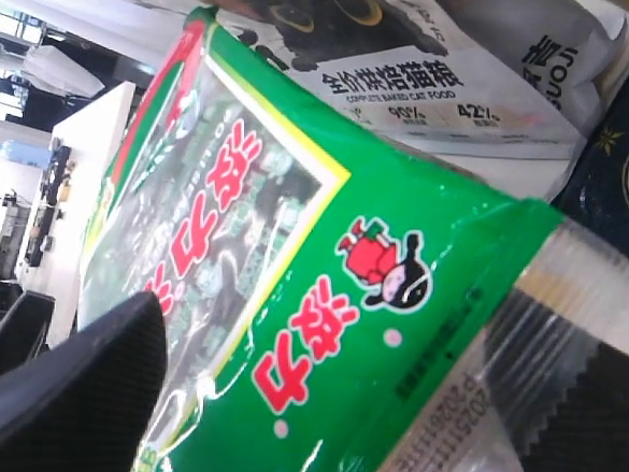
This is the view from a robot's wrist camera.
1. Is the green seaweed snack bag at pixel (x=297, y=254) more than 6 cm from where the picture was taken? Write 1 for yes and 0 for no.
1
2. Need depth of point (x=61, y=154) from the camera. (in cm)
200.4
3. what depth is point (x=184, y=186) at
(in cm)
19.4
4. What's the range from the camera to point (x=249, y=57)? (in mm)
191
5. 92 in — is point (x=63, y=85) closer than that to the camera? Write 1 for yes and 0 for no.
0
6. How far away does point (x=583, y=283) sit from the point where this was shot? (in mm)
88
